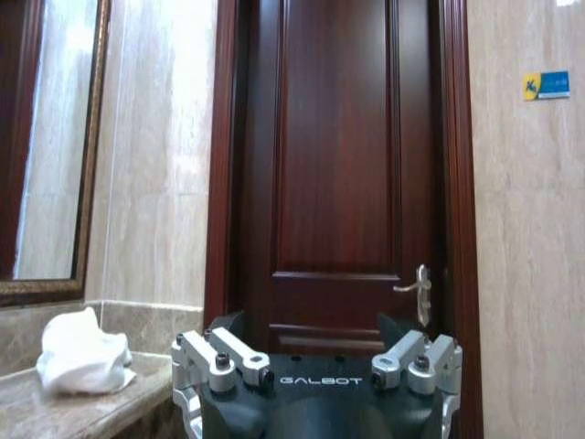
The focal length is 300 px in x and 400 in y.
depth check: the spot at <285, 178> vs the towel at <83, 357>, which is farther The spot at <285, 178>.
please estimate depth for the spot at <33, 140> 104.9 centimetres.
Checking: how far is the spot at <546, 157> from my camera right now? 84.1 centimetres.
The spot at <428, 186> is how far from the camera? 96.6 centimetres.
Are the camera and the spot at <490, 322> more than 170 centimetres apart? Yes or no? No.
